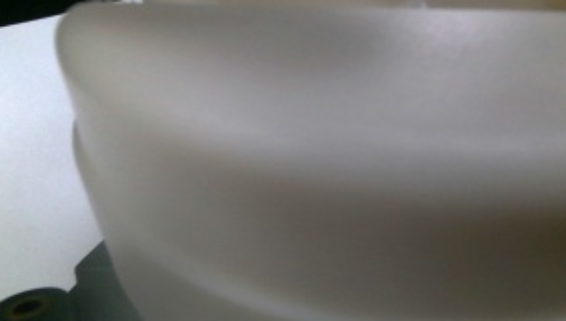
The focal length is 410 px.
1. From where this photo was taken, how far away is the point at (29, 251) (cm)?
17.1 centimeters
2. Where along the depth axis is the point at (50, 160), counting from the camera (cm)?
22.2 centimeters
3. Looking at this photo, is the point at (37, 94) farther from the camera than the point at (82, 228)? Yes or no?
yes
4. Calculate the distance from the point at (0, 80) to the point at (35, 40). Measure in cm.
7.7 centimeters
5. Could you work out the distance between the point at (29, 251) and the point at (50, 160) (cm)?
6.5 centimeters
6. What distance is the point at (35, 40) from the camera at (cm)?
36.0 centimeters
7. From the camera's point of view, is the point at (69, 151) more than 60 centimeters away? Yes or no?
no
